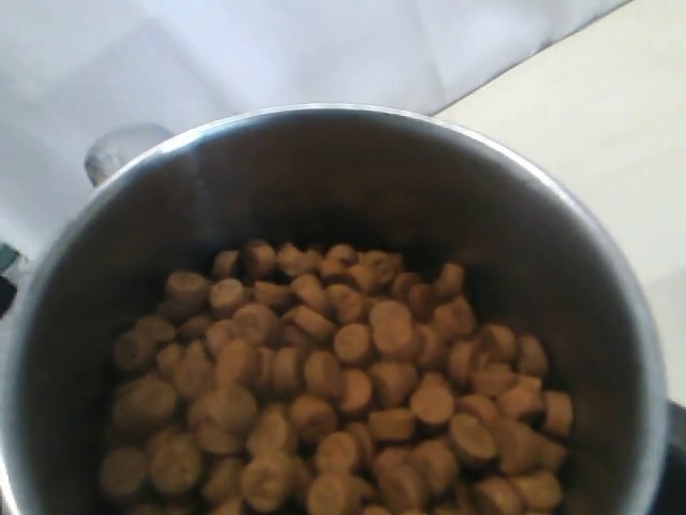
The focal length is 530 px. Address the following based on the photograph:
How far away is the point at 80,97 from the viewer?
42.3 centimetres

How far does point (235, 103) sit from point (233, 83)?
0.74 inches

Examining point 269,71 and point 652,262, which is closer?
point 652,262

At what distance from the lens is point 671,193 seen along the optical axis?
35.4 centimetres

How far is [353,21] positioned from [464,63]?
11.5cm

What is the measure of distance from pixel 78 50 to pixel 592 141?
15.63 inches

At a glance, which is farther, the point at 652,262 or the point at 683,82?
the point at 683,82

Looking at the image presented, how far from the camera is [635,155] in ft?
1.263

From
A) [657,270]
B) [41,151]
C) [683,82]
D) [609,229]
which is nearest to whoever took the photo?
[657,270]

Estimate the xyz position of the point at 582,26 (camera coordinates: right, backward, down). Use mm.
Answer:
(221, -487, -189)

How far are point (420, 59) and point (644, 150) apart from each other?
19.6 cm

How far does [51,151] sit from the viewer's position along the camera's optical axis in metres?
0.446

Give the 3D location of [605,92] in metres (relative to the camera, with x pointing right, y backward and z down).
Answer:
(0.216, -0.435, -0.115)

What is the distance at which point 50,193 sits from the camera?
0.470m

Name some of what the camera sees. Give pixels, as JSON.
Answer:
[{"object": "kibble", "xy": [343, 397]}]

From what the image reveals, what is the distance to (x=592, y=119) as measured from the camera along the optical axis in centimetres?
42.5

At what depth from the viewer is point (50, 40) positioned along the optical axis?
0.391 metres

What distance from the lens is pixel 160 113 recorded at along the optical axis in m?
0.447
